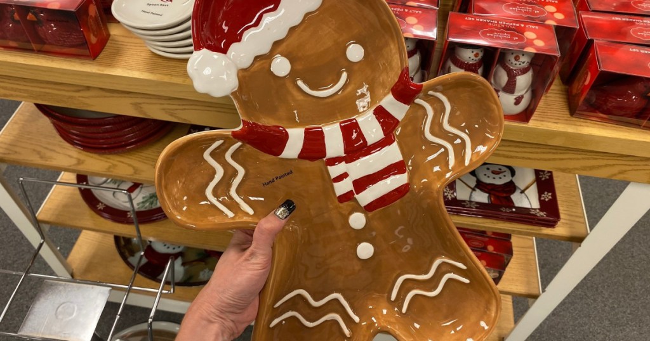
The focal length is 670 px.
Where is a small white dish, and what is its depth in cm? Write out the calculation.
Position in the image: (161, 32)
Edges: (122, 25), (191, 27)
Size in the image = √((191 - 122)² + (27 - 25)²) = 69 px
True size ≈ 8.4 cm
Depth = focal length × true size / size in the image = 670 × 8.4 / 69 = 81.6 cm
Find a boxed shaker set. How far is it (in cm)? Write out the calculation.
Position in the image: (504, 57)
Edges: (447, 25), (550, 83)
Size in the image = √((550 - 447)² + (83 - 25)²) = 118 px
True size ≈ 14.5 cm
Depth = focal length × true size / size in the image = 670 × 14.5 / 118 = 82.3 cm
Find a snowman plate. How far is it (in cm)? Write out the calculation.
Position in the image: (505, 195)
Edges: (445, 190), (556, 199)
Size in the image = √((556 - 445)² + (199 - 190)²) = 111 px
True size ≈ 18.1 cm
Depth = focal length × true size / size in the image = 670 × 18.1 / 111 = 109.3 cm
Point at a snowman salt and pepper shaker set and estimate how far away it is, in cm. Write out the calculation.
Position in the image: (513, 80)
Edges: (513, 114), (515, 51)
Size in the image = √((515 - 513)² + (114 - 51)²) = 63 px
True size ≈ 8.0 cm
Depth = focal length × true size / size in the image = 670 × 8.0 / 63 = 85.1 cm
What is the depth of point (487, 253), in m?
1.207
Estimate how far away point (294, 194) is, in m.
0.767
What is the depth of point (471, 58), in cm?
82.1
